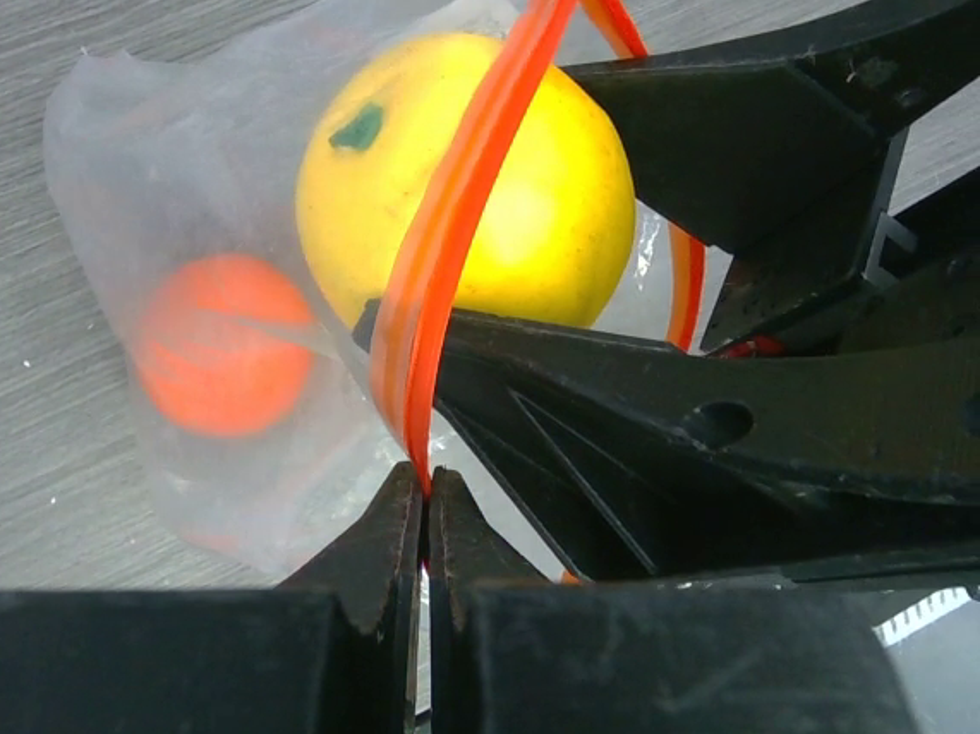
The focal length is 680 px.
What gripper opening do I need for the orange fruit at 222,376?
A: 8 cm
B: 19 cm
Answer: A
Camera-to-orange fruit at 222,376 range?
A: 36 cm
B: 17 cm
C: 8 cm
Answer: A
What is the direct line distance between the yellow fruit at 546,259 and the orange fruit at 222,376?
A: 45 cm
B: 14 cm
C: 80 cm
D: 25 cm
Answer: D
